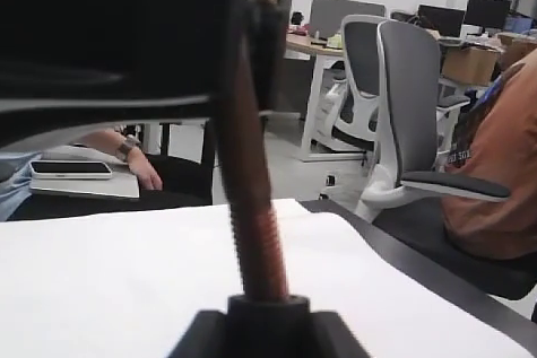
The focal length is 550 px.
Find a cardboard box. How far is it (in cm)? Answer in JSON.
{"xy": [467, 64], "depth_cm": 304.7}
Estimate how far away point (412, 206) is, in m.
1.751
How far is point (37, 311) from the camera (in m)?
0.470
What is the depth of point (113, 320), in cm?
47.2
